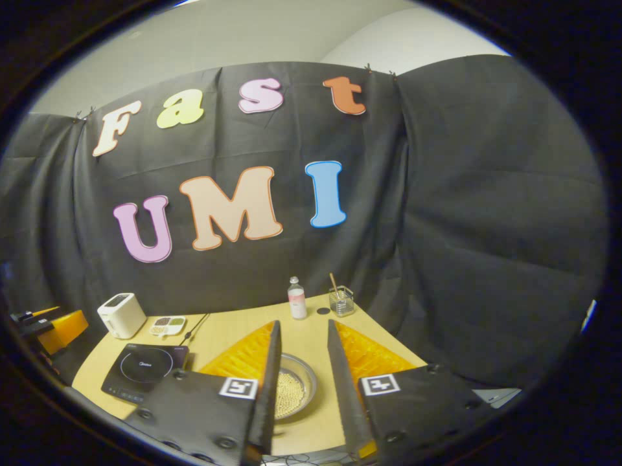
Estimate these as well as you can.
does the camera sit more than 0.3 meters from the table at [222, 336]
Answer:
yes
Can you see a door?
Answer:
no
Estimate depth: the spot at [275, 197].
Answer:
0.780 meters
